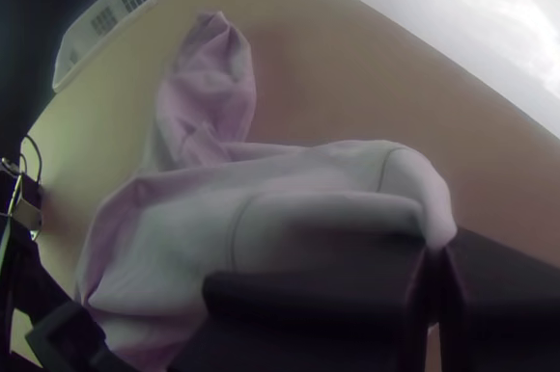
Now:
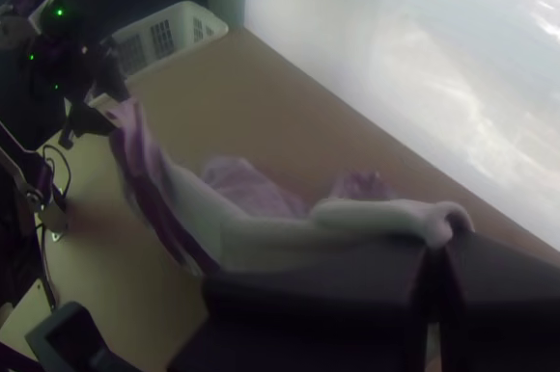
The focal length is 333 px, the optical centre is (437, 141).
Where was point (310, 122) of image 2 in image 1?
[324, 51]
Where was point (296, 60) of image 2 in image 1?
out of view
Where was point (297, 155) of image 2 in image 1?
[297, 105]
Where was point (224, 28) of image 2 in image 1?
out of view
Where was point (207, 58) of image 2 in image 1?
out of view
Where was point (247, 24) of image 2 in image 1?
out of view
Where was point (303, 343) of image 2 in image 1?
on the gripper
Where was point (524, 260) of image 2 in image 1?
on the gripper
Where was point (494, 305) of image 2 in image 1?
on the gripper
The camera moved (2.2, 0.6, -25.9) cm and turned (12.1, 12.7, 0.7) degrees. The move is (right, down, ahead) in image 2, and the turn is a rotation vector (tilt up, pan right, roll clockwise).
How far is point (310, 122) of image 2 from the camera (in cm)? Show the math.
Match in image 1: (324, 51)
Lens distortion: too large to triangulate
Depth by eye ≈ 63.3 cm
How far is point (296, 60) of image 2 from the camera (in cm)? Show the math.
Match in image 1: out of view, so can't triangulate
Depth by eye ≈ 112.1 cm
